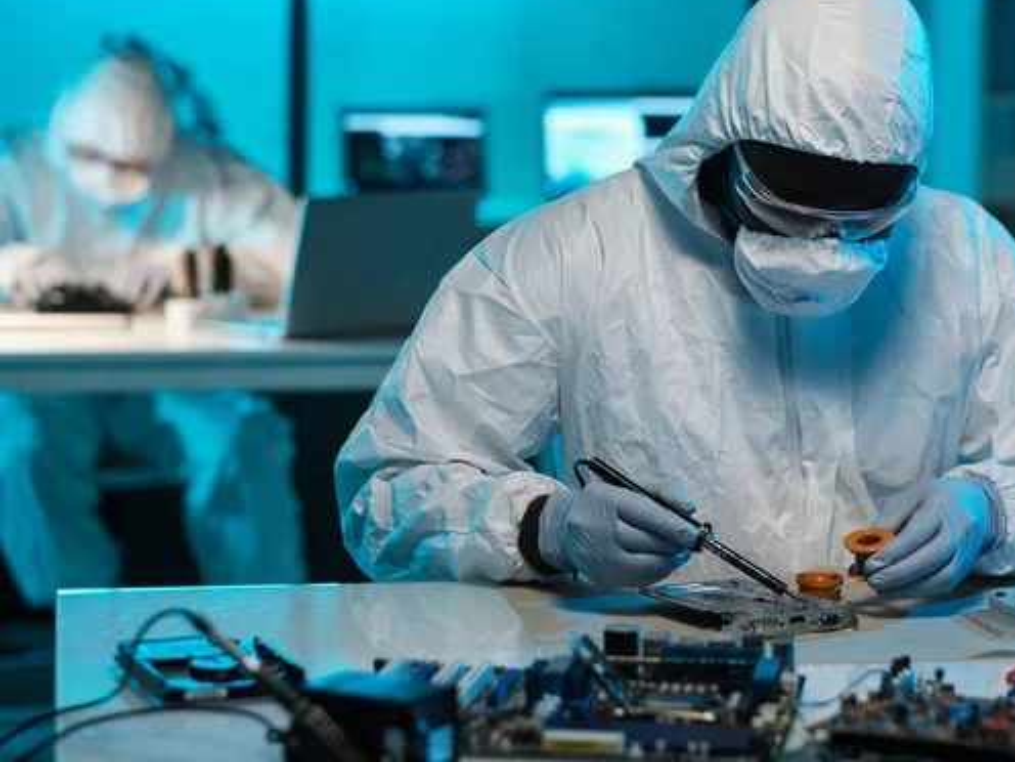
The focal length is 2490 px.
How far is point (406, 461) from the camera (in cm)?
233.4
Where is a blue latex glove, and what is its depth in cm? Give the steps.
Pixel: (616, 533)
Edges: (539, 531), (694, 537)
Size in the image = √((694 - 539)² + (537 - 531)²) = 155 px
Real size ≈ 13.3 cm
Depth = focal length · real size / size in the image = 2490 · 13.3 / 155 = 213.7 cm
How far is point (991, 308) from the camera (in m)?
2.435
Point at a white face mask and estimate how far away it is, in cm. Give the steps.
Pixel: (805, 271)
Edges: (733, 267), (880, 271)
Size in the image = √((880 - 733)² + (271 - 267)²) = 147 px
Real size ≈ 13.3 cm
Depth = focal length · real size / size in the image = 2490 · 13.3 / 147 = 225.3 cm
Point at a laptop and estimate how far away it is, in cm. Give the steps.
Pixel: (369, 265)
Edges: (213, 326), (475, 203)
Size in the image = √((475 - 213)² + (326 - 203)²) = 289 px
Real size ≈ 43.8 cm
Depth = focal length · real size / size in the image = 2490 · 43.8 / 289 = 377.4 cm
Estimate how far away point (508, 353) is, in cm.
237.5
